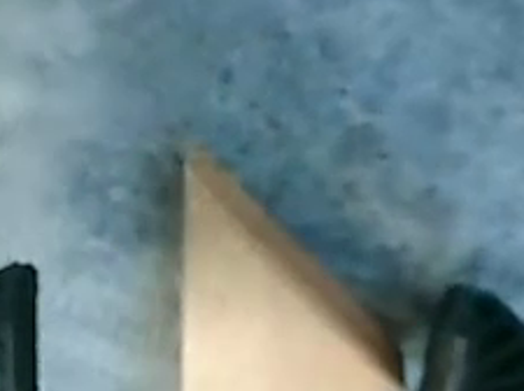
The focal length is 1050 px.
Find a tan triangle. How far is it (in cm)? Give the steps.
Position in the image: (285, 359)
Edges: (183, 338), (395, 342)
Size in the image = √((395 − 183)² + (342 − 338)²) = 212 px
Physical size ≈ 2.4 cm
Distance = focal length × physical size / size in the image = 1050 × 2.4 / 212 = 11.9 cm
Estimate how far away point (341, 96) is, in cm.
11.1
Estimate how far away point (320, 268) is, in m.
0.118
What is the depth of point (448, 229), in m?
0.113
